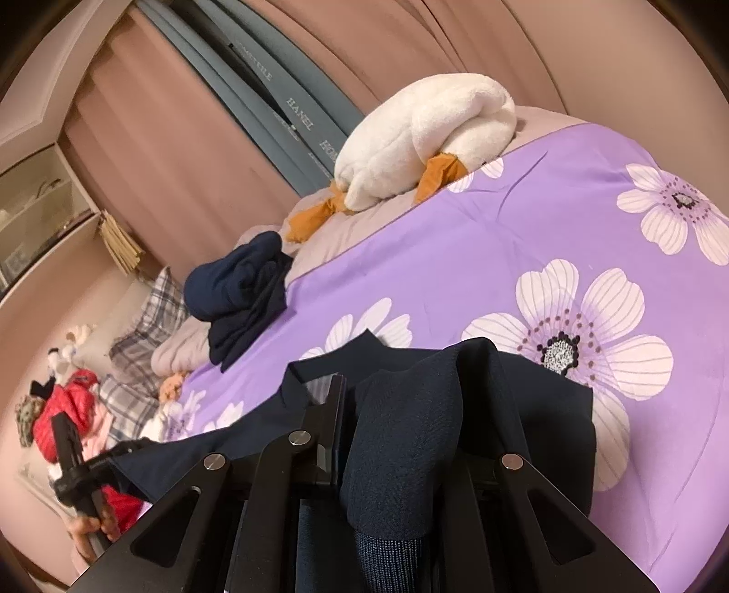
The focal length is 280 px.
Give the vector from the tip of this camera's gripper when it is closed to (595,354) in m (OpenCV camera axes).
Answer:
(0.197, -0.001, 0.049)

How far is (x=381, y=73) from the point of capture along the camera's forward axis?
77.4cm

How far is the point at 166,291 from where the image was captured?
1130 mm

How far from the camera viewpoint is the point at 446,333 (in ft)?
1.039

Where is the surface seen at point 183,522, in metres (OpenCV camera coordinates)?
(-0.045, 0.052, 0.045)

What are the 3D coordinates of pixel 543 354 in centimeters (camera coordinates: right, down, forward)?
(16.4, 3.7, 21.6)

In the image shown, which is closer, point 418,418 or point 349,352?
point 418,418

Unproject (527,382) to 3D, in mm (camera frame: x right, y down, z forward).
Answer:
(133, 56, 196)

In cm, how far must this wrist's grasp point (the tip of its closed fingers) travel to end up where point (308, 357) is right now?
34.3

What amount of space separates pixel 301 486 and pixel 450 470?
0.042 meters

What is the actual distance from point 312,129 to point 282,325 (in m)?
0.849

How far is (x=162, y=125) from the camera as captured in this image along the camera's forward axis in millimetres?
852

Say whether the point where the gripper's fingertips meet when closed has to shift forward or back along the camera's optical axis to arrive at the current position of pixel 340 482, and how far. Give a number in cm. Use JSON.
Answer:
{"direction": "back", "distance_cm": 5.8}

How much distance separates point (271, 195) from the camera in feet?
3.793

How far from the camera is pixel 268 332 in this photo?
602 millimetres

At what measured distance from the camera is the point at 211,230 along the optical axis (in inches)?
49.74

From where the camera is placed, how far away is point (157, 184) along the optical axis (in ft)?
3.481

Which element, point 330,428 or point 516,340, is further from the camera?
point 516,340

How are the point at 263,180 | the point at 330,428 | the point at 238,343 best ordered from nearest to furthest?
the point at 330,428 < the point at 238,343 < the point at 263,180

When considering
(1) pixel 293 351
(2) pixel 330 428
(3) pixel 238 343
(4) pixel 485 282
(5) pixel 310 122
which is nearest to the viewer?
(2) pixel 330 428

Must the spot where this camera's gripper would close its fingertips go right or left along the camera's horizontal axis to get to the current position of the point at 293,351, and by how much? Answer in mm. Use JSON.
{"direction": "left", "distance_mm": 129}

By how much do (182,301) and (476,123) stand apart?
4.585ft

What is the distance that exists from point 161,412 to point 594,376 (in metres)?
0.960

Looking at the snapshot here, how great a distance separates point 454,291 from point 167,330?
1.253m

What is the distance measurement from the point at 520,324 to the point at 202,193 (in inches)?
55.65

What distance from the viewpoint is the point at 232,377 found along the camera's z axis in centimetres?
58.8

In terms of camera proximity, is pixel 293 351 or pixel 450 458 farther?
pixel 293 351
